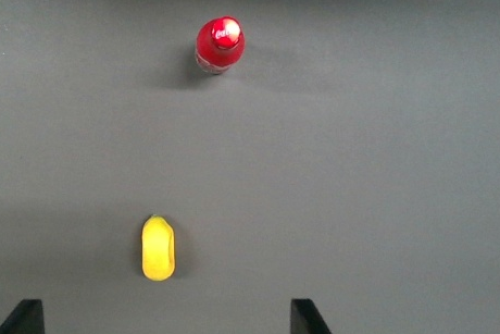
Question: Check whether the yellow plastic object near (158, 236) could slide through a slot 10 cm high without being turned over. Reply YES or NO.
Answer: YES.

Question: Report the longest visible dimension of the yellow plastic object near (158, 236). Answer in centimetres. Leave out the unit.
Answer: 8.3

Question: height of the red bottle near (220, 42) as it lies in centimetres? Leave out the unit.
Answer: 17.7

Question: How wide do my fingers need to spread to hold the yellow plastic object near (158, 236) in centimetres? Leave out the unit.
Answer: 4.0

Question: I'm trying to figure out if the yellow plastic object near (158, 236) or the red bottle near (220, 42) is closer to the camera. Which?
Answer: red bottle

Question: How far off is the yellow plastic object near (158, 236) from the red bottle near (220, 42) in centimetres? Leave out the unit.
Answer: 27.1

